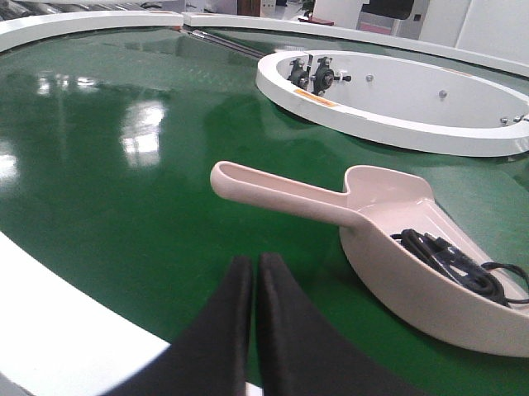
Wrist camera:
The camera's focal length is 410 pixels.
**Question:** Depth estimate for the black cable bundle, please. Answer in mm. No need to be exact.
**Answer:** 358 mm

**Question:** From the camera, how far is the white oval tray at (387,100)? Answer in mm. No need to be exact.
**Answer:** 1151 mm

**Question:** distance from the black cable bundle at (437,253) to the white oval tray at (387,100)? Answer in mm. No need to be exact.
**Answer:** 872 mm

